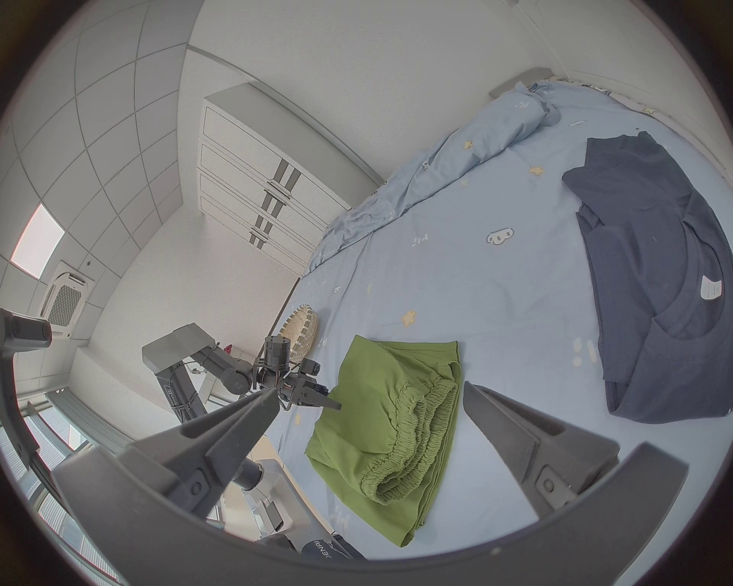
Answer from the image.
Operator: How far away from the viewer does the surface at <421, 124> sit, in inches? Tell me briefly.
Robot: Estimated at 46.4 inches.
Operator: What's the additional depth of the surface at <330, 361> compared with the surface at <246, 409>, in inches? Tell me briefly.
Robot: Looks like 18.4 inches.
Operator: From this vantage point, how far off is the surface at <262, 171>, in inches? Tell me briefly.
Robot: 53.4 inches from the camera.
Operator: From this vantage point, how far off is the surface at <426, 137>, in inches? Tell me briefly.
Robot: 49.4 inches or so.
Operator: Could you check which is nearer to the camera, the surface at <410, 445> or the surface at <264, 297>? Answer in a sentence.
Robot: I'd say the surface at <410, 445>.
